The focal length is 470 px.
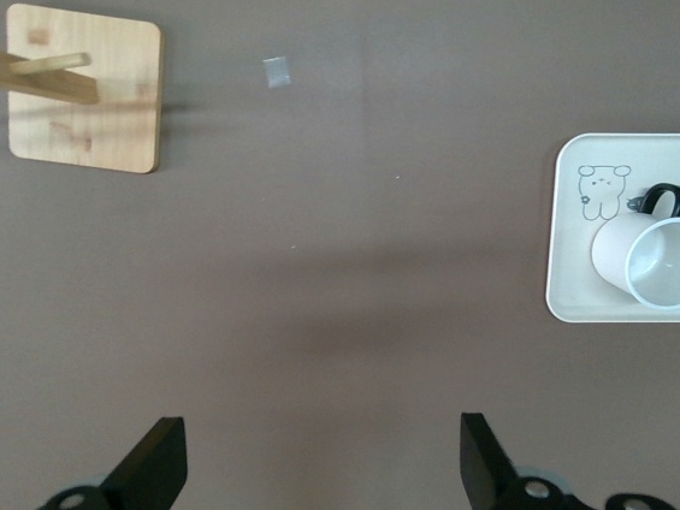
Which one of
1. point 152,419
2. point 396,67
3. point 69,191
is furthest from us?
point 152,419

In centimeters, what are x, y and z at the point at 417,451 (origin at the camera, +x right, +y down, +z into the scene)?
(9.9, 25.1, 59.2)

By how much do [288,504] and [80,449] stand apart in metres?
0.277

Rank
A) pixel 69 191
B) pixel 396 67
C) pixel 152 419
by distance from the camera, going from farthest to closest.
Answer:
pixel 152 419 > pixel 69 191 > pixel 396 67

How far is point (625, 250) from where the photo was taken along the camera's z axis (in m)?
0.459

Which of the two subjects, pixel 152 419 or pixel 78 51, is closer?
pixel 78 51

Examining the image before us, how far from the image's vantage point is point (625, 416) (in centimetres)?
57.3

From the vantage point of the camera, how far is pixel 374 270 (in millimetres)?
547

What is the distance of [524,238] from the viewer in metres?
0.534

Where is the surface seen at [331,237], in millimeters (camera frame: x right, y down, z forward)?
(-9, -20, 541)

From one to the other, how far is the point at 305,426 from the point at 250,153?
13.43 inches

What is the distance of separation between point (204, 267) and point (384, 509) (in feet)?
1.283

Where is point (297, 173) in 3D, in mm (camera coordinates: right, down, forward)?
(-47, -92, 528)

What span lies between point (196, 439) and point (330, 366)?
7.82 inches

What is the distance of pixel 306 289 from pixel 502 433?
30.8 centimetres

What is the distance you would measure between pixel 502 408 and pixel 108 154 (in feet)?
1.815

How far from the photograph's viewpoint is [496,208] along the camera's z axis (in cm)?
52.8

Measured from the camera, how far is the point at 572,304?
1.785ft

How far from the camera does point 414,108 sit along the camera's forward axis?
1.671 feet

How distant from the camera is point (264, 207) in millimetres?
537

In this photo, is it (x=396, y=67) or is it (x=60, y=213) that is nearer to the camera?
(x=396, y=67)

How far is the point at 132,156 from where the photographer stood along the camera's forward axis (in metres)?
0.521
